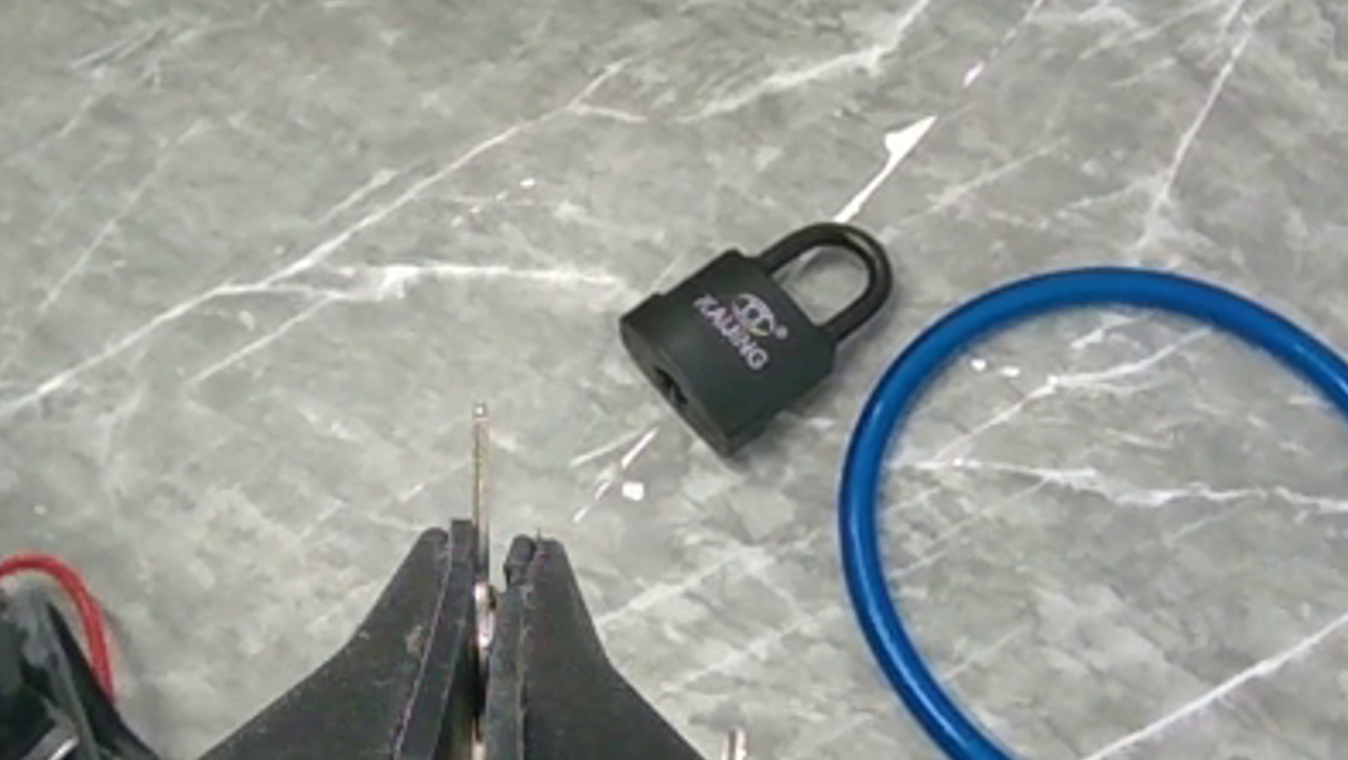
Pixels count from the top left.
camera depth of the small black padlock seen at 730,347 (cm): 48
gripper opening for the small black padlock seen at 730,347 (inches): 2
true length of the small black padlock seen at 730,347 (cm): 9
